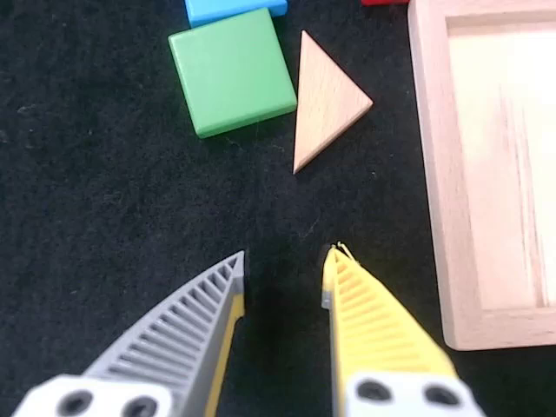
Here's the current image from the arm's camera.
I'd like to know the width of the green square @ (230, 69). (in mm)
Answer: 35 mm.
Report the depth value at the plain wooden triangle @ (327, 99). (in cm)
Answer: 13.1 cm.
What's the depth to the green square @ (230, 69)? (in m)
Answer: 0.131 m.
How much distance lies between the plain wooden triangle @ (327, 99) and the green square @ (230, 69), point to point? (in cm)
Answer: 3.3 cm.
